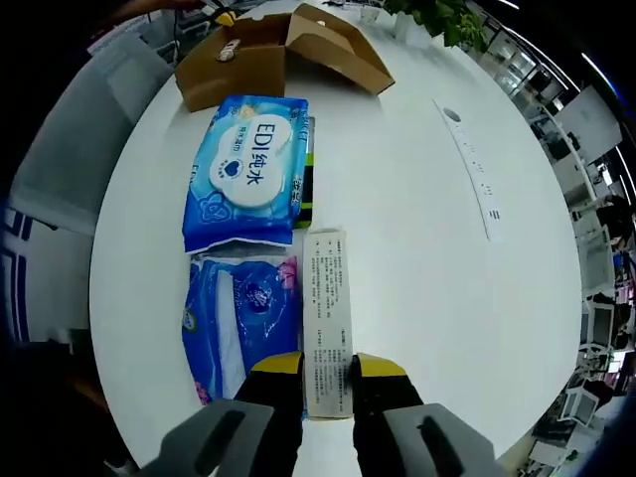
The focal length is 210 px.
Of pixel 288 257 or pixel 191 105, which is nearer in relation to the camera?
pixel 288 257

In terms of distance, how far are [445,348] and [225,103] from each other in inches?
14.55

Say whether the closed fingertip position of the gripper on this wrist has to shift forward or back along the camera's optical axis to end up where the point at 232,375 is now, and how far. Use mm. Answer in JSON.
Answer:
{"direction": "back", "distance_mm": 20}

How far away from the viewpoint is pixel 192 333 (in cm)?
11.4

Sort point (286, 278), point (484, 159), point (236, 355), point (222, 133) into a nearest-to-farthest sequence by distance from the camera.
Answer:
point (236, 355) → point (286, 278) → point (222, 133) → point (484, 159)

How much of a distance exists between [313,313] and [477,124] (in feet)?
1.602

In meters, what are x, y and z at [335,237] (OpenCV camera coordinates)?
(0.005, -0.012, 0.139)

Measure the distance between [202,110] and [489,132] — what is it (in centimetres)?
55.6

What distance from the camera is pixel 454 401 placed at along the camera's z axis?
6.94 inches

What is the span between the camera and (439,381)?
181mm

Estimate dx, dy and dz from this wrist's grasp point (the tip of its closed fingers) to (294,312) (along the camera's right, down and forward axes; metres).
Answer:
(-0.034, -0.017, 0.010)

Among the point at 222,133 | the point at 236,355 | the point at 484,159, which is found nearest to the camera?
the point at 236,355

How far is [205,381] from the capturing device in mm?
106

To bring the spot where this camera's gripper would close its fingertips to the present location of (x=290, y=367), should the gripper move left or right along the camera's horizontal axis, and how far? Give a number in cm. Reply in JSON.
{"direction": "left", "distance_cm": 2.9}

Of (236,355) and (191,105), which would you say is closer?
(236,355)

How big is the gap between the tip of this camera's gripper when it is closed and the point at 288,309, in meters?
0.042

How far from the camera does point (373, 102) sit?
0.255m

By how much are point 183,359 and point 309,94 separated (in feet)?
1.213

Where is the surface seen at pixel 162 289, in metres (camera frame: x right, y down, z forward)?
(-0.169, 0.035, 0.164)

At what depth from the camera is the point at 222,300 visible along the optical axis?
0.119 metres

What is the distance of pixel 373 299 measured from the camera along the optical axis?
19.1 centimetres

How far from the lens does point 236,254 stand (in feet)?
0.488

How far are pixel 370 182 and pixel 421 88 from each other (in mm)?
303

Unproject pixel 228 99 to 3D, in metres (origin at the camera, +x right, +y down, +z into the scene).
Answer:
(-0.113, -0.177, 0.170)

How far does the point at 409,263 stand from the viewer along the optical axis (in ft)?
0.669

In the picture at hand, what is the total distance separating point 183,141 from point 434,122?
15.16 inches
